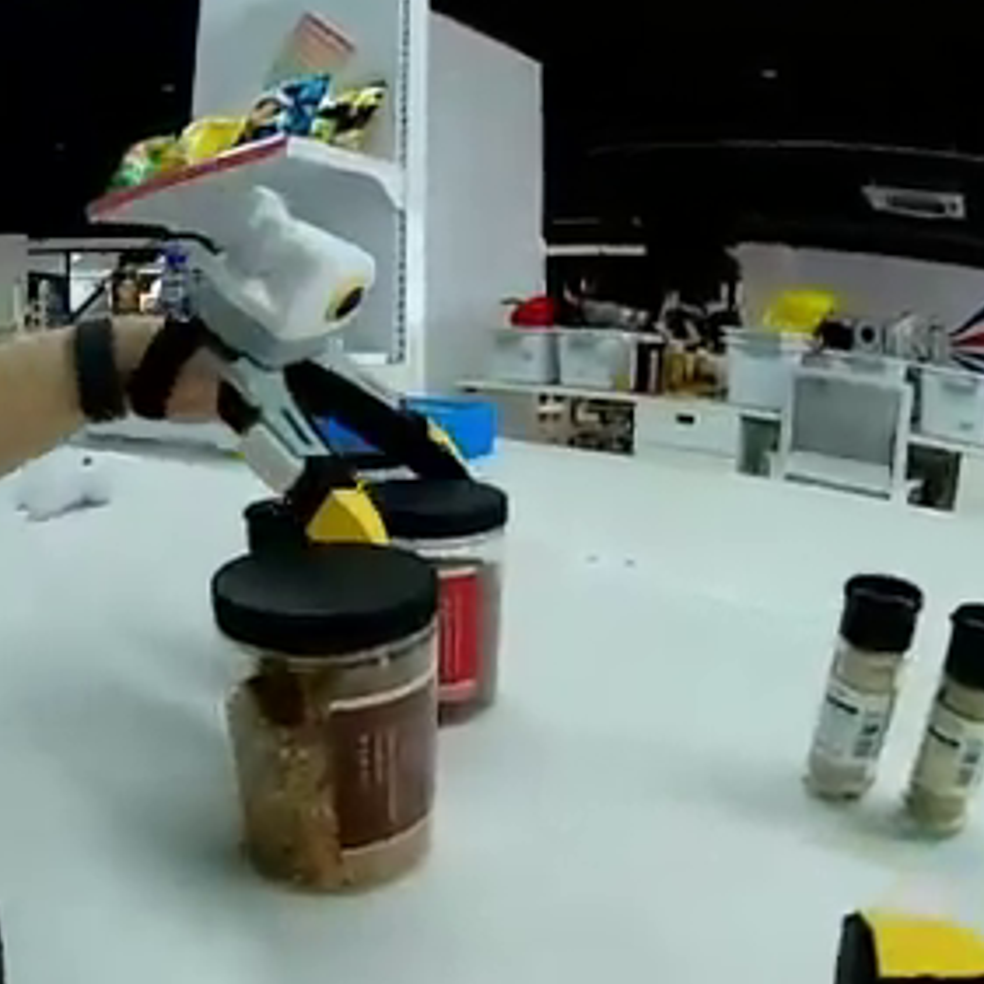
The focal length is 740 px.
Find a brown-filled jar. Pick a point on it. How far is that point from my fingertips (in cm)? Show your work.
Where the fingertips would meet: pixel (482, 866), depth ~ 12.8 cm
Brown-filled jar: pixel (334, 705), depth ~ 24.7 cm
Ahead = object depth - fingertip depth = 24.7 - 12.8 = 11.9 cm
Right of the fingertips ~ -4.1 cm
Down from the fingertips ~ -0.7 cm
Distance = sqrt(ahead**2 + right**2 + down**2) = sqrt(11.9**2 + (-4.1)**2 + (-0.7)**2) = 12.6 cm
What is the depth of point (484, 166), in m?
3.157
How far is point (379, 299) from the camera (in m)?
1.349
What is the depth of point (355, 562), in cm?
28.2
